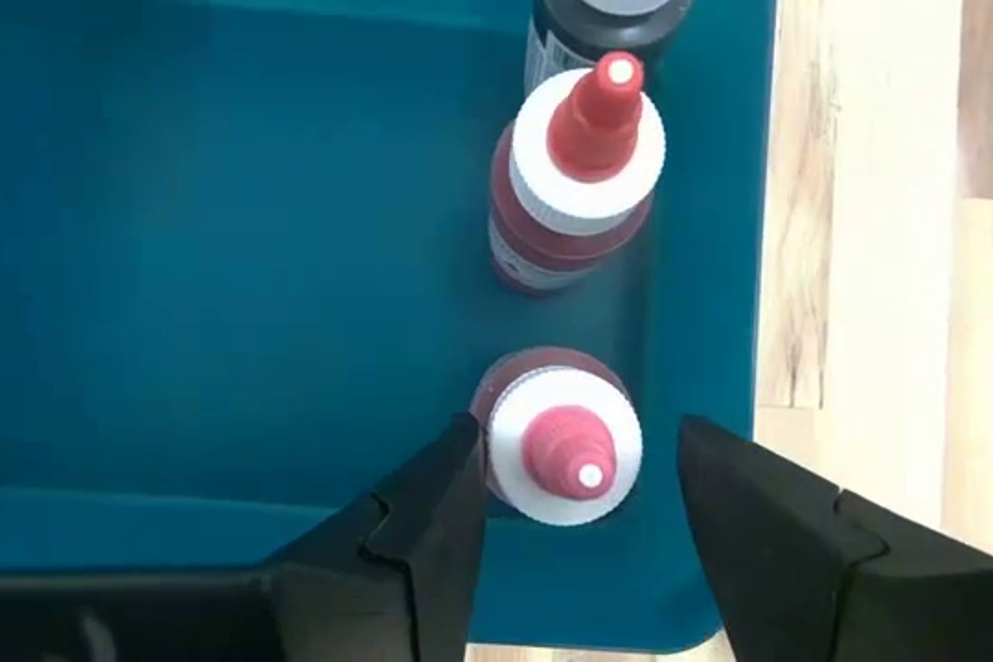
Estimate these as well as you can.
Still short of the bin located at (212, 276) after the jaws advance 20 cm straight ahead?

no

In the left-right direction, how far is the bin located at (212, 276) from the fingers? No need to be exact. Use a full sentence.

The left/right displacement of the bin located at (212, 276) relative to the tool tip is 12 cm left.

